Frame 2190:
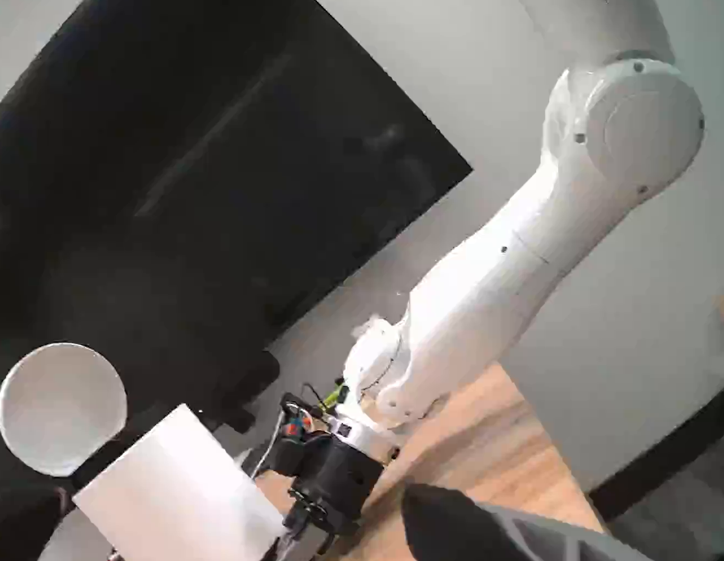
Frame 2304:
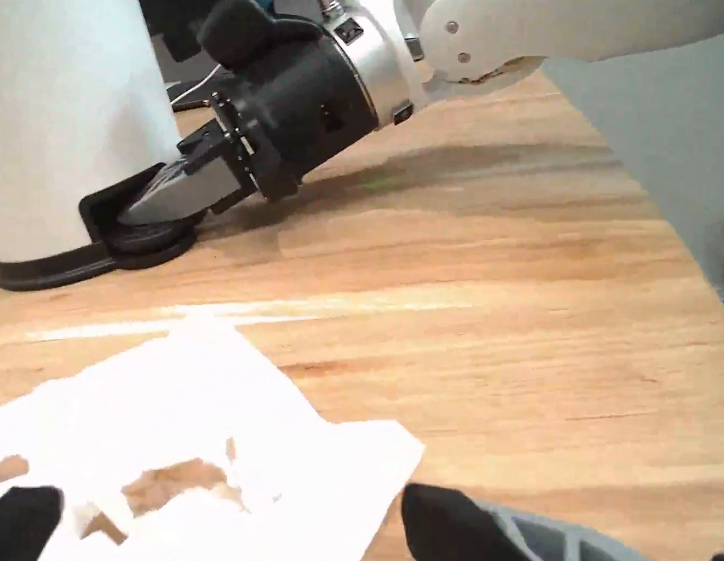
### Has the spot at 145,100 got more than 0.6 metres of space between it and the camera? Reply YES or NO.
NO.

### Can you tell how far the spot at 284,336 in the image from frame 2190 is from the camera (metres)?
I'd say 1.39 metres.

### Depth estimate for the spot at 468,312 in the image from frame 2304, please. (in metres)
I'd estimate 0.23 metres.

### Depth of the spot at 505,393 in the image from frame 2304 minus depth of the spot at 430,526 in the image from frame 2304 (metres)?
My estimate is 0.09 metres.

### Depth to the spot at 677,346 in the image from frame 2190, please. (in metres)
Looks like 1.39 metres.

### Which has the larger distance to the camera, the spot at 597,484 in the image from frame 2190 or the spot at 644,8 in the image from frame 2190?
The spot at 597,484 in the image from frame 2190, I'd say.

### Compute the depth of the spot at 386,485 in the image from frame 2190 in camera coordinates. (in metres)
0.63 metres or so.

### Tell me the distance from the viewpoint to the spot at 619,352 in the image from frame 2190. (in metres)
1.39 metres, roughly.

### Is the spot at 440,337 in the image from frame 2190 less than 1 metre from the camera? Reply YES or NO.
YES.

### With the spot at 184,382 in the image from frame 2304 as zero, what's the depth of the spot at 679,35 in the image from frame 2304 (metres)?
0.10 metres more distance.

